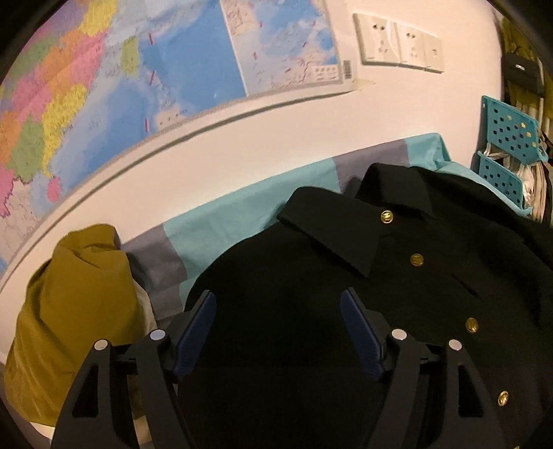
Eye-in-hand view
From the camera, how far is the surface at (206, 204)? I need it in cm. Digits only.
27.7
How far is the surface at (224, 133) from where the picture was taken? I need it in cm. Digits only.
23.1
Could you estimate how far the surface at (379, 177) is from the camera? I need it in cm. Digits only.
23.0
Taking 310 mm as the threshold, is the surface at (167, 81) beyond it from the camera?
no
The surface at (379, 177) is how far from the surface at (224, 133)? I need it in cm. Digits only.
19.4
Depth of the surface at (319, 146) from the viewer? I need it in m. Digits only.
0.286
